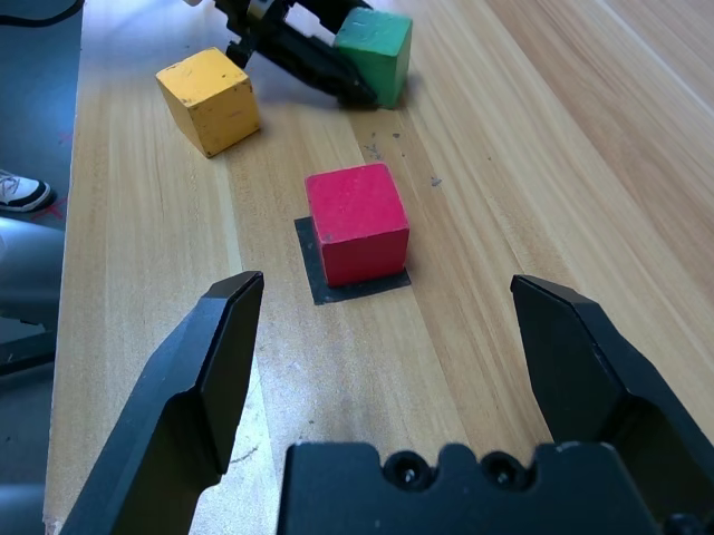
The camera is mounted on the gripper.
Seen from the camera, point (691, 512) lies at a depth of sixty-eight millimetres.
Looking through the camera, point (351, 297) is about two hundred fifteen millimetres away.
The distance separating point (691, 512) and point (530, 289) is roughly sixty millimetres.
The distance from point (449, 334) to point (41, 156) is one thousand five hundred fifty-five millimetres.
